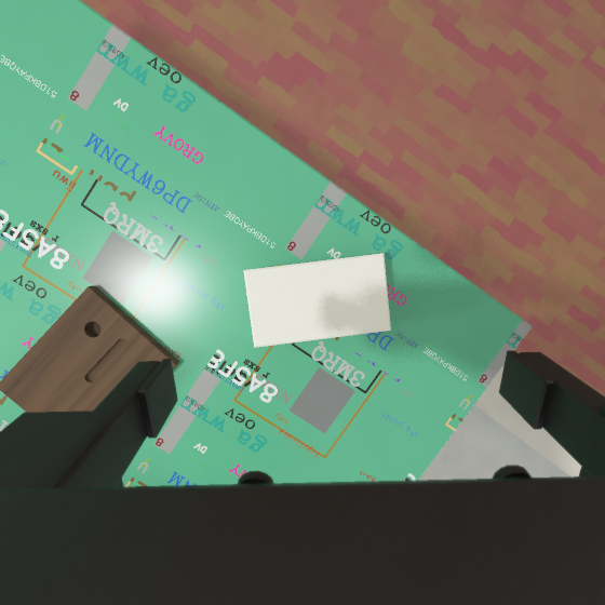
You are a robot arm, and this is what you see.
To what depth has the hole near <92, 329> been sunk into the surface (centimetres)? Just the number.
0.8
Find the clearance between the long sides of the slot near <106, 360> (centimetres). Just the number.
0.8
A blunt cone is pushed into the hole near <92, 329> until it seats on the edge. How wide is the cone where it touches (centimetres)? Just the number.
1.3
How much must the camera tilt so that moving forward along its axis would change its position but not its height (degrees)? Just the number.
84
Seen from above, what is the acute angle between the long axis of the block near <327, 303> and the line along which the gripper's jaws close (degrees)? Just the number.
6
